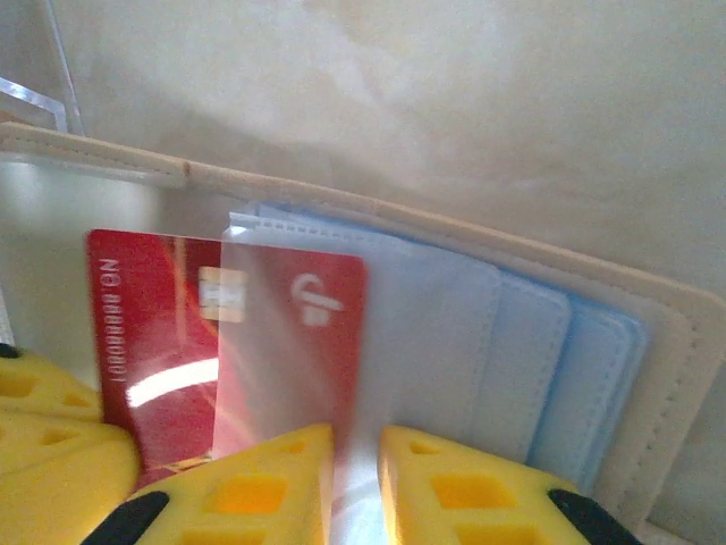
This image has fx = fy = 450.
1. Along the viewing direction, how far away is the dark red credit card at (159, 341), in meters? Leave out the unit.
0.094
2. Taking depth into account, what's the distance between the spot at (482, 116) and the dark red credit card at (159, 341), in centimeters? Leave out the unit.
7.8
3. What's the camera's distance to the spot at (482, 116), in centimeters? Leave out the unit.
7.5
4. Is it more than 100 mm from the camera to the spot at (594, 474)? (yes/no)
no
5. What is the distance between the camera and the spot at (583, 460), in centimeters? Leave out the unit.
7.6
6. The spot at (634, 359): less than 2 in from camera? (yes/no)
no
